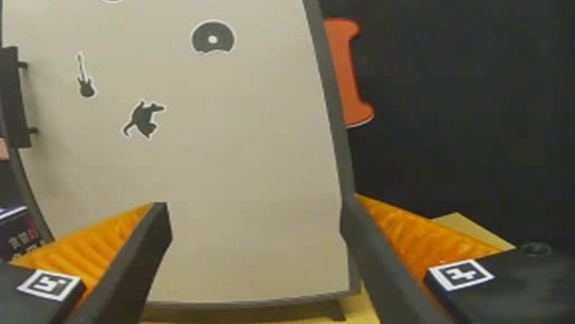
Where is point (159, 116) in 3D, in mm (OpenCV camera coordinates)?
(-134, -51, 363)

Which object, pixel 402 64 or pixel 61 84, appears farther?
pixel 402 64

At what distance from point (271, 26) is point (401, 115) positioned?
20.90 inches

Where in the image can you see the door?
[185, 89]

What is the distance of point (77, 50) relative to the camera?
33.7cm

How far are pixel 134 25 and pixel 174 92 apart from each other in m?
0.096

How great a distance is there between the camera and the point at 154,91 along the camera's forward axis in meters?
0.356

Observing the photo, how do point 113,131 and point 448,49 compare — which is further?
point 448,49

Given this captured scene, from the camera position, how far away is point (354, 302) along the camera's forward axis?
536 millimetres

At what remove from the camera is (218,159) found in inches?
15.02

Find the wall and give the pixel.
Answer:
(532, 56)

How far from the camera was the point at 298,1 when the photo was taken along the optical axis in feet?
1.142

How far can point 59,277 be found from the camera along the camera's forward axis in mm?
80

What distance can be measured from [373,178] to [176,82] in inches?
23.10

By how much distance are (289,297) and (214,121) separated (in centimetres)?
28.1

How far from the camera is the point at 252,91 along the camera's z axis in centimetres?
36.7

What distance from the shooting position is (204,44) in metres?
0.351

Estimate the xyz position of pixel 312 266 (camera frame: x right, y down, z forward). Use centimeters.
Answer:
(3.2, 14.9, 43.7)

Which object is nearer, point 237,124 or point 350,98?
point 237,124
